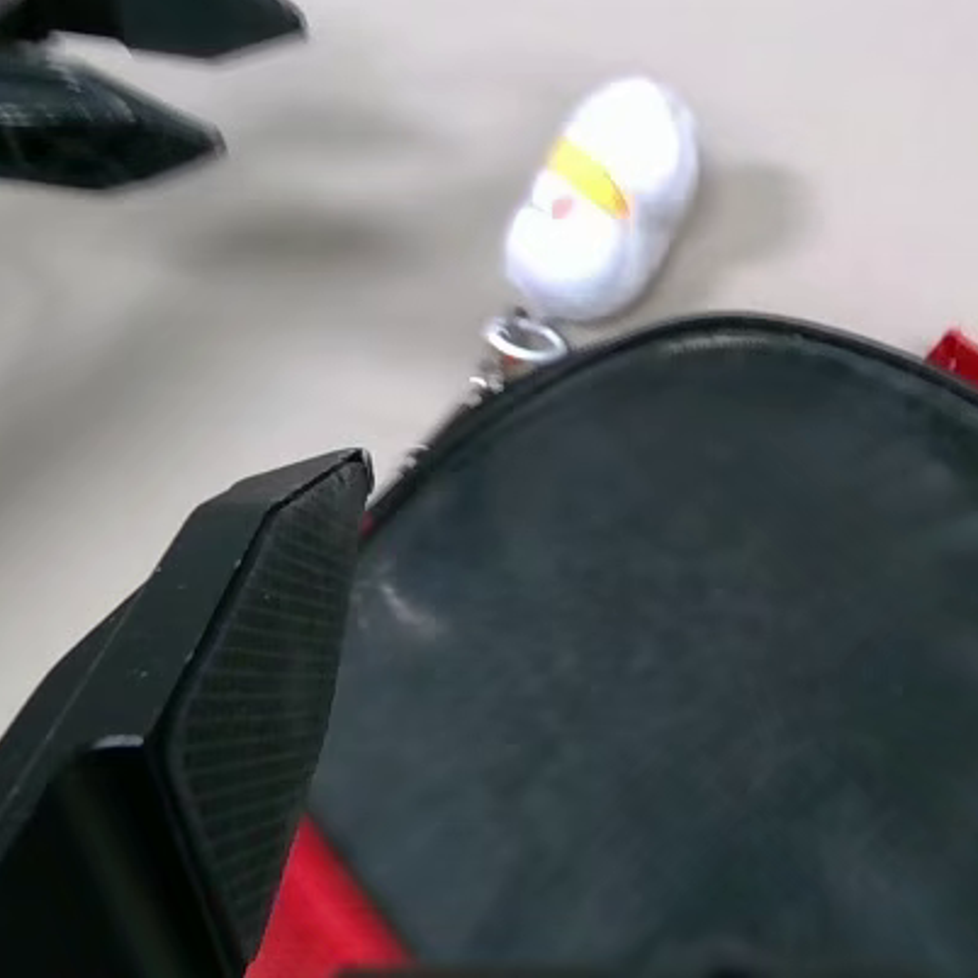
Q1. The small white plush charm: how wide? No need to be exact. Tell me briefly.
A1. roughly 0.05 m

Q2. how long the small white plush charm in real life
No need to be exact. Tell me briefly.
A2. Best guess, 0.08 m.

Q3. How far is the small white plush charm from where the picture was taken? No need to be exact. Tell me briefly.
A3. 0.28 m from the camera.

